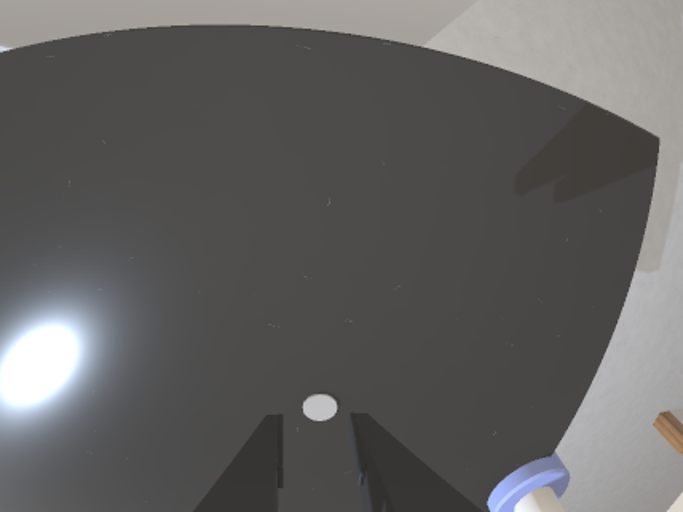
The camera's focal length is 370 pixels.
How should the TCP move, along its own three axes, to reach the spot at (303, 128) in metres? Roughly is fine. 0.00 m left / 0.12 m up / 0.09 m forward
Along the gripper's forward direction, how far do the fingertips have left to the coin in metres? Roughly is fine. approx. 0.09 m
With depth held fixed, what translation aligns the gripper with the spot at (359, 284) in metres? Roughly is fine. 0.03 m right / 0.03 m up
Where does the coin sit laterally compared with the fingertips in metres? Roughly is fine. 0.01 m right
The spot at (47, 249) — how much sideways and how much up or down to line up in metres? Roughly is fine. 0.18 m left / 0.05 m up
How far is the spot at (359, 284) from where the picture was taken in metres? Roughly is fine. approx. 0.22 m
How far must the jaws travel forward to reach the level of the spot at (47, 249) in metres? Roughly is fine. approx. 0.10 m
